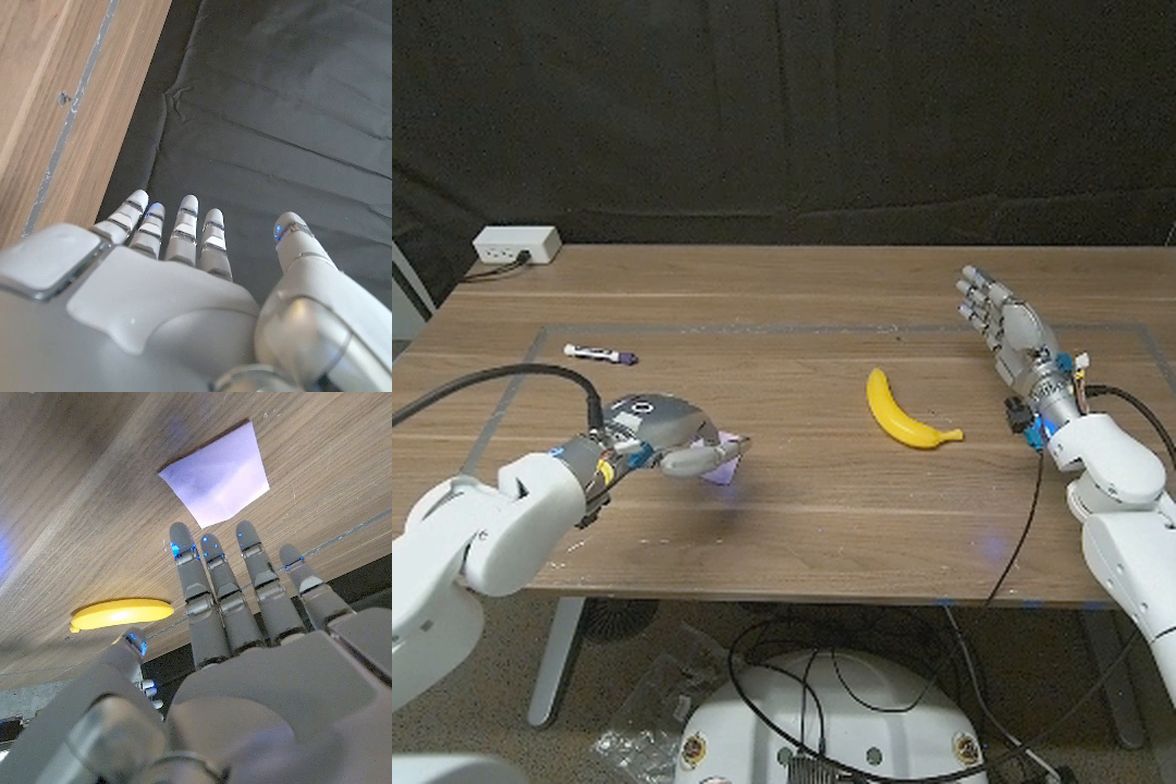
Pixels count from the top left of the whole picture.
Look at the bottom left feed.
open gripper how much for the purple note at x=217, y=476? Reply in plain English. The real-world width of the purple note at x=217, y=476 is close to 7.4 cm.
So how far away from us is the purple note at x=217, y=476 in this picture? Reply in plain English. As far as I can tell, the purple note at x=217, y=476 is 20.3 cm from the camera.
